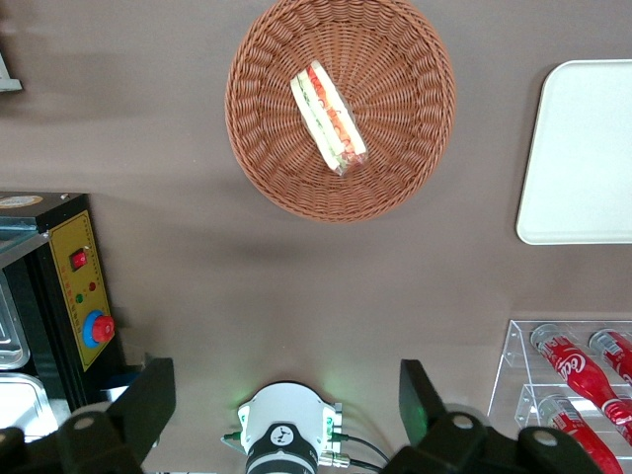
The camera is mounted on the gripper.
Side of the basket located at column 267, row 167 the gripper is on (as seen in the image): right
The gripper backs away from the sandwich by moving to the left.
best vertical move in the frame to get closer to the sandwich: up
